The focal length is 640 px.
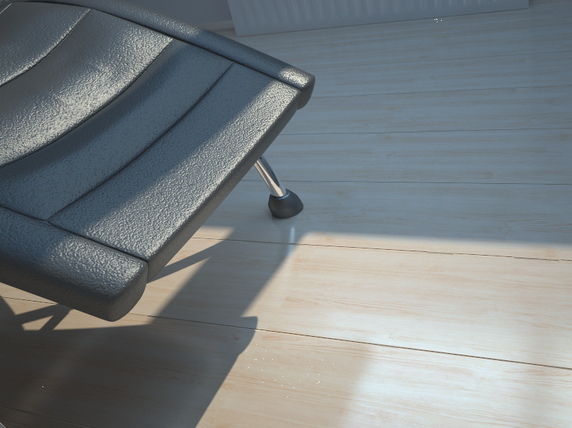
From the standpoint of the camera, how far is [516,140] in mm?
1469

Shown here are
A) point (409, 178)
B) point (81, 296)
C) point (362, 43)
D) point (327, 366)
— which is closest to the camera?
point (81, 296)

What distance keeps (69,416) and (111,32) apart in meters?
0.66

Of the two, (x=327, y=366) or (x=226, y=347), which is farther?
(x=226, y=347)

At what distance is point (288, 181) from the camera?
5.08 feet

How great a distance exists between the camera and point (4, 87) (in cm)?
101

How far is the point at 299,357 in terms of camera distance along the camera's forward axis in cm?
104

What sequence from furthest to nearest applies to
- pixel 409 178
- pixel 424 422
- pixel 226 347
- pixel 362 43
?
pixel 362 43, pixel 409 178, pixel 226 347, pixel 424 422

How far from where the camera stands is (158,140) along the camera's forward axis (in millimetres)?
941

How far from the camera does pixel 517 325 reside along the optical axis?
98 cm

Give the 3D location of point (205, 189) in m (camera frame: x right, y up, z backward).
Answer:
(-0.11, 0.03, -0.85)

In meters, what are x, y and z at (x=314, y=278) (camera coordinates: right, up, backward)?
(0.05, -0.12, -1.20)

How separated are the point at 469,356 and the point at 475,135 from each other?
0.73 meters

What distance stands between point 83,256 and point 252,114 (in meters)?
0.40

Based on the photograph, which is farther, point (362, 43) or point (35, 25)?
point (362, 43)

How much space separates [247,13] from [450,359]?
6.78 ft

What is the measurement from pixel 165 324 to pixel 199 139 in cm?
41

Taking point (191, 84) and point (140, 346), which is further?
point (140, 346)

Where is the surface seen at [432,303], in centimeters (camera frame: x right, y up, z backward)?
(25, -15, -107)

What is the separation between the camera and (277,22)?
2.65 meters

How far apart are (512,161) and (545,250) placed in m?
0.33

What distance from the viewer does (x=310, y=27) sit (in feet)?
8.55

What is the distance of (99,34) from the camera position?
44.4 inches
